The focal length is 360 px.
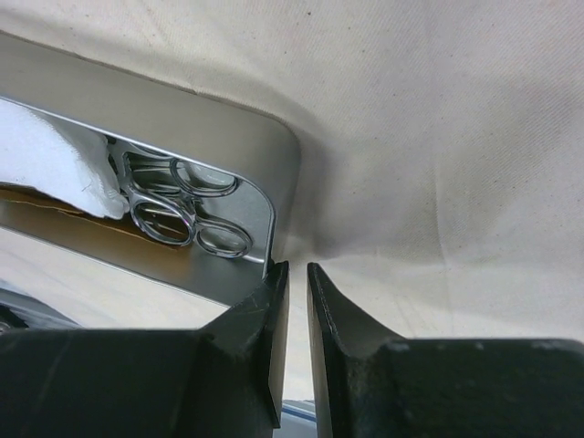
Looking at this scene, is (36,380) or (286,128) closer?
(36,380)

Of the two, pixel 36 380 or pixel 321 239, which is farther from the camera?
pixel 321 239

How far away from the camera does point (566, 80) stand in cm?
8.5

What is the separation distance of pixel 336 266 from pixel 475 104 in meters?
0.092

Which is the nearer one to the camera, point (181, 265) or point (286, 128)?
point (286, 128)

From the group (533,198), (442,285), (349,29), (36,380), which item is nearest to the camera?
(36,380)

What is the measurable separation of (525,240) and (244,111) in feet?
0.343

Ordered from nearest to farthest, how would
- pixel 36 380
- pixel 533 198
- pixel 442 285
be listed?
pixel 36 380 → pixel 533 198 → pixel 442 285

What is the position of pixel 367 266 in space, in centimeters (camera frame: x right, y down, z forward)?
(3.0, 1.9, 15.9)

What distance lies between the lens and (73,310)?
1.103 ft

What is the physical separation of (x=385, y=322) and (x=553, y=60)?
0.237ft

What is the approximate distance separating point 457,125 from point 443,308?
0.318 feet

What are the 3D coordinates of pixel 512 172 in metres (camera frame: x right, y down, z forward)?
(0.063, -0.015, 0.106)

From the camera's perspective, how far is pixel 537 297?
0.142 m

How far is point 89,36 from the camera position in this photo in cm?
11.3

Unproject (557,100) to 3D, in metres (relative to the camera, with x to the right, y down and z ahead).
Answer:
(0.064, -0.031, 0.088)

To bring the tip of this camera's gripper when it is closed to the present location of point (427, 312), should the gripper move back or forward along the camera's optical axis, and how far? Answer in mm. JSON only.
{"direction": "forward", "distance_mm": 23}

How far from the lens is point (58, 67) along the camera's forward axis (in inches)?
4.41

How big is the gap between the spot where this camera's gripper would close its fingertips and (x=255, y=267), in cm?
3.4

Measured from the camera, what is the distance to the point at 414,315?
0.578 ft

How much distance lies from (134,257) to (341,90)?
0.126m

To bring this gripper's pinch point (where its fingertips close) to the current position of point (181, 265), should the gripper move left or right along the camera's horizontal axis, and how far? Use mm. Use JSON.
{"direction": "left", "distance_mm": 56}

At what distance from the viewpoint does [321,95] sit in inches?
4.15

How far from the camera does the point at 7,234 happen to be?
0.248 meters

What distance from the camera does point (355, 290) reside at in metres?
0.175

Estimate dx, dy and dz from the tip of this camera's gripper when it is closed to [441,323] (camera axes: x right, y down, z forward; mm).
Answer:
(71, 31, 26)

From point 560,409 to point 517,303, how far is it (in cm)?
13.9
